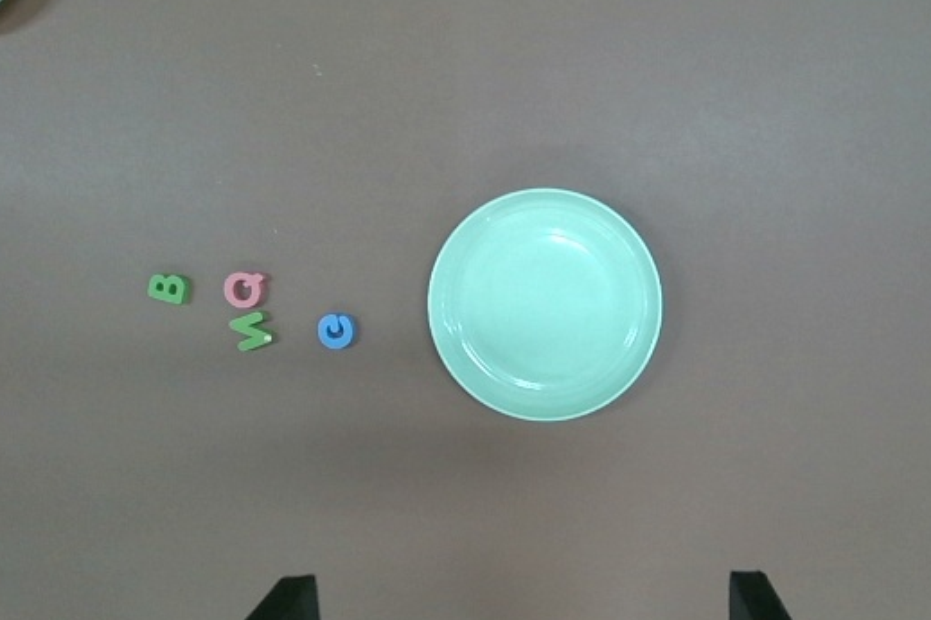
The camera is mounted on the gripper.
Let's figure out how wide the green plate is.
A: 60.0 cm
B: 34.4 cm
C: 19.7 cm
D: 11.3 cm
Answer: C
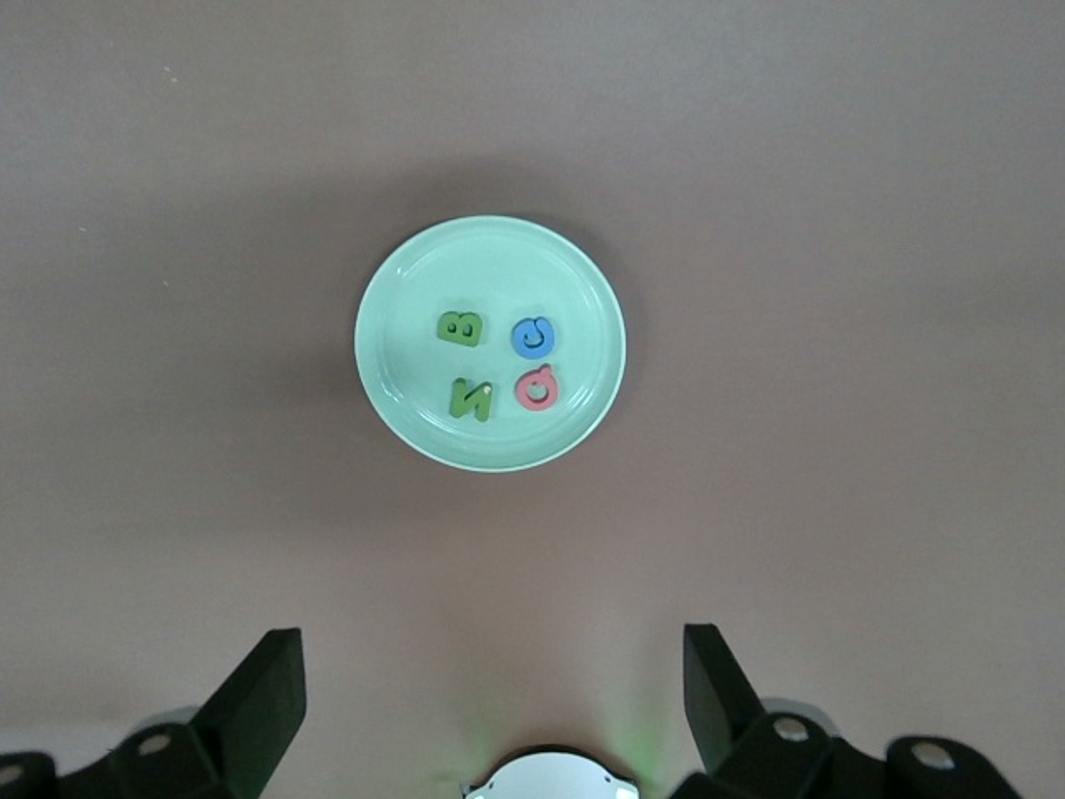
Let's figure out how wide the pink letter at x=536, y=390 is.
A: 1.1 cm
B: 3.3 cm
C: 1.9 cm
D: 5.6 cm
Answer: B
